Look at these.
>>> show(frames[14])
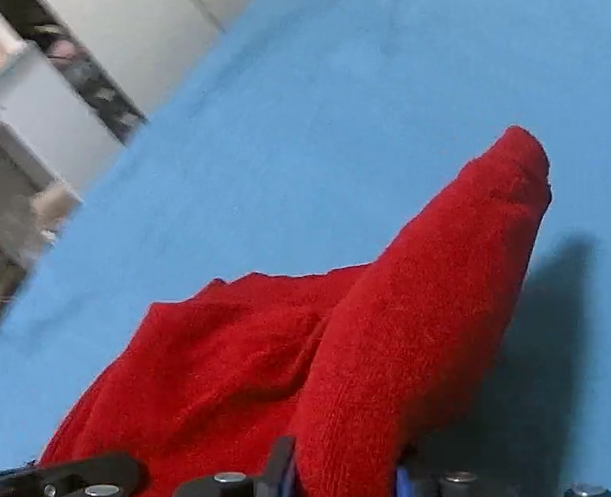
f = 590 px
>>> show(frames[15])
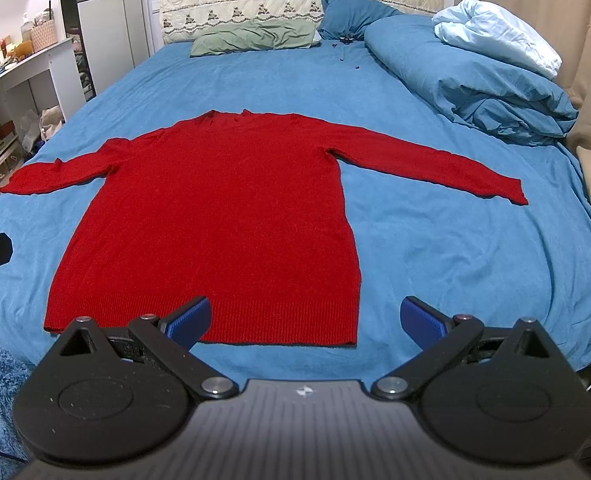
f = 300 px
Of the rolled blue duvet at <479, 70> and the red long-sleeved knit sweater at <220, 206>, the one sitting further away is the rolled blue duvet.
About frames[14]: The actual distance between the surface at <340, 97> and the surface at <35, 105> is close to 814 millimeters.
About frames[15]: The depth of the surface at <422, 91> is 703 millimeters.
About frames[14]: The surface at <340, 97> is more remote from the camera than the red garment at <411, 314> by 459 millimeters.
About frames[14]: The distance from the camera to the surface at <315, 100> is 639 millimeters.
